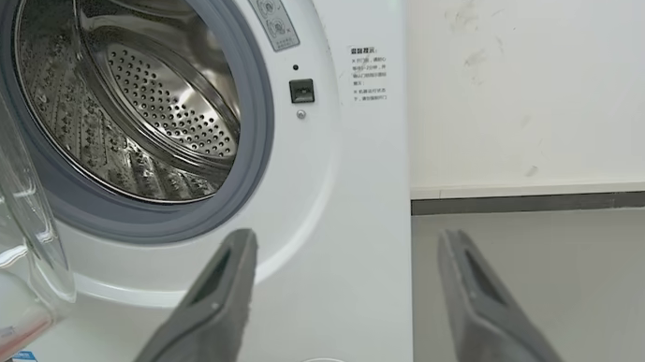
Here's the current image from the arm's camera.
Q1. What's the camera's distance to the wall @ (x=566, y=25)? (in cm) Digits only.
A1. 93.2

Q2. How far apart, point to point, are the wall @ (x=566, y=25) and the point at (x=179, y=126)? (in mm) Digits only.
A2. 789

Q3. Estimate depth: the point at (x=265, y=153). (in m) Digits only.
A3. 0.490

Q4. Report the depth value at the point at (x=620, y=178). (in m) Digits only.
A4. 1.052

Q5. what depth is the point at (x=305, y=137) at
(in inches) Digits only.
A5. 18.6

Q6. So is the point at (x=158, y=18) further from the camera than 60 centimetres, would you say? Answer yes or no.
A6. Yes.

